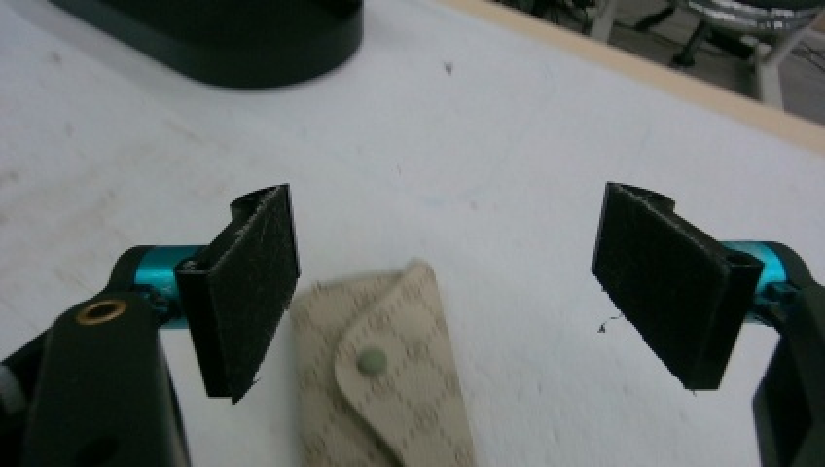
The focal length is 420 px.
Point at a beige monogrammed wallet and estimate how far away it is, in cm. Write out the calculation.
Position in the image: (382, 403)
Edges: (300, 377), (453, 363)
Apparent size = √((453 − 300)² + (377 − 363)²) = 154 px
Actual size ≈ 5.8 cm
Depth = focal length × actual size ÷ apparent size = 420 × 5.8 ÷ 154 = 15.8 cm
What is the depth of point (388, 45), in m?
0.333
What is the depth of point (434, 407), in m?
0.148
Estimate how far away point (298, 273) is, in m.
0.113
